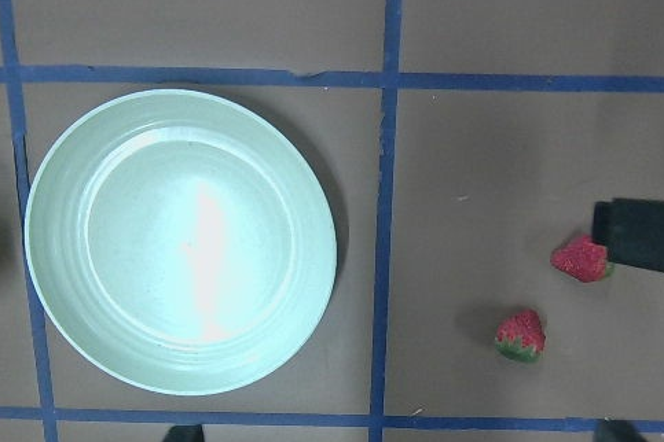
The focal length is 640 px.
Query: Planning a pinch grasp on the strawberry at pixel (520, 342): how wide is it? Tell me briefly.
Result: 1.2 inches or so.
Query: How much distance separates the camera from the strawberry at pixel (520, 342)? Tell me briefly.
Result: 16.7 inches or so.
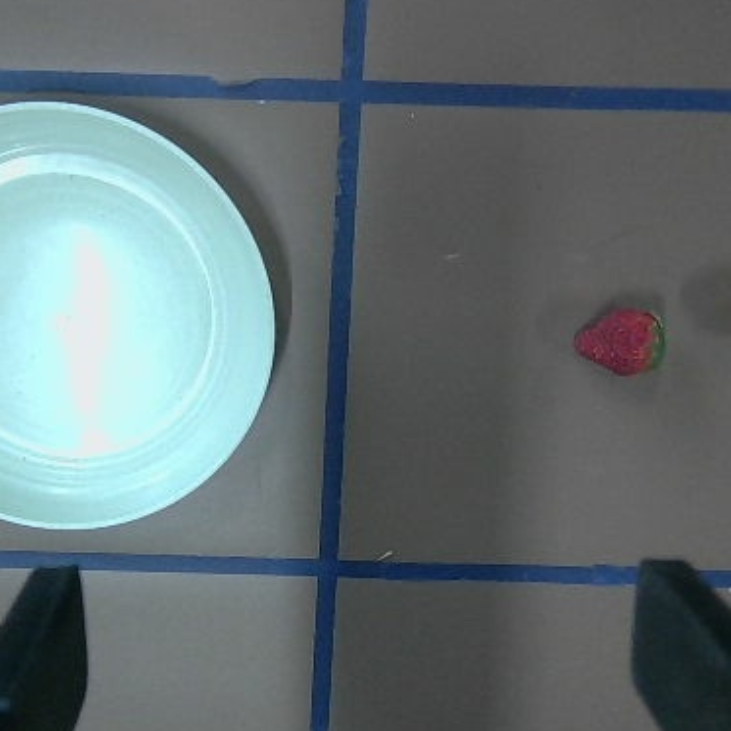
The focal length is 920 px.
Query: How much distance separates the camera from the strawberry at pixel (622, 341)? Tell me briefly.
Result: 16.3 inches or so.
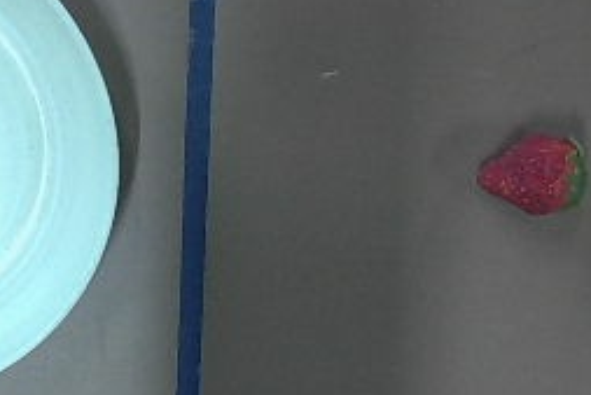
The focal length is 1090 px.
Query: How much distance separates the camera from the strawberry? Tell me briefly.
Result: 16.2 inches or so.
